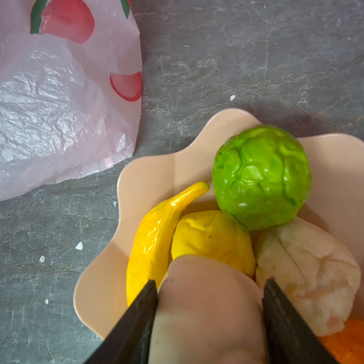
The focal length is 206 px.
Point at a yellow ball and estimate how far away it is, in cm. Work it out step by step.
Pixel: (210, 235)
Opposite edges: (175, 230), (252, 248)
Size in pixels = √((252 - 175)² + (248 - 230)²) = 79 px
True size ≈ 6.1 cm
Distance = focal length × true size / size in pixels = 206 × 6.1 / 79 = 15.9 cm
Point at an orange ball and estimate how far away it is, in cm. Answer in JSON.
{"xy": [361, 346], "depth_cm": 11.7}
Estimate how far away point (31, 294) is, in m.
0.23
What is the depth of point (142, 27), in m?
0.29
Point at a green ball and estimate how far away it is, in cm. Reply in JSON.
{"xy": [262, 176], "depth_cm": 11.9}
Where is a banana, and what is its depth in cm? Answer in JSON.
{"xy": [153, 232], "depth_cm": 16.7}
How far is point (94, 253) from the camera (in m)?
0.23
